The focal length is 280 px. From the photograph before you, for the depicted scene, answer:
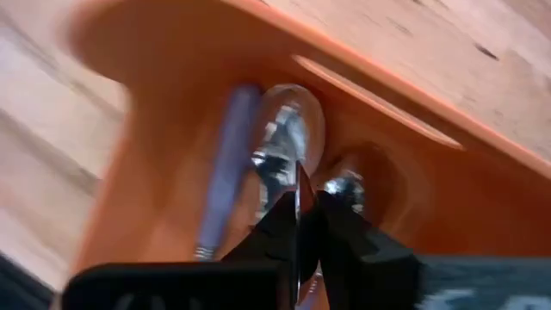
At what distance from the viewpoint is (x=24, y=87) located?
0.553ft

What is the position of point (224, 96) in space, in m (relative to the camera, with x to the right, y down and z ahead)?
(-0.028, -0.031, 0.142)

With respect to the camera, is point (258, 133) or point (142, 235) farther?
point (142, 235)

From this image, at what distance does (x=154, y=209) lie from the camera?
15.6 centimetres

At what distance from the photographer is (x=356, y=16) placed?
0.129 meters

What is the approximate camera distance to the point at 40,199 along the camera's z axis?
18.9cm

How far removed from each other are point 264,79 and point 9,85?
6.42 inches

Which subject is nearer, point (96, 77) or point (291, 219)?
point (291, 219)

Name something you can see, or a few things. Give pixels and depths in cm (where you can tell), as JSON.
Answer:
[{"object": "thin shiny strip", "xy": [300, 194]}, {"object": "purple-handled spoon", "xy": [225, 168], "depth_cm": 13.9}]

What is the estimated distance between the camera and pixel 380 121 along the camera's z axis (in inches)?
5.28

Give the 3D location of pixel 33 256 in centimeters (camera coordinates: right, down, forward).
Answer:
(-18.2, 7.4, 20.4)

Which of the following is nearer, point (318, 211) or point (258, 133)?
point (318, 211)

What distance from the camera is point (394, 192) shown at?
143 mm

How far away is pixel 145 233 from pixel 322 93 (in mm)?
123

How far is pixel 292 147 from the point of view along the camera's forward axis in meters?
0.126

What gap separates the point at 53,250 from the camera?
0.199 meters

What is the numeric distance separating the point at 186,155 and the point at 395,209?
11.5cm
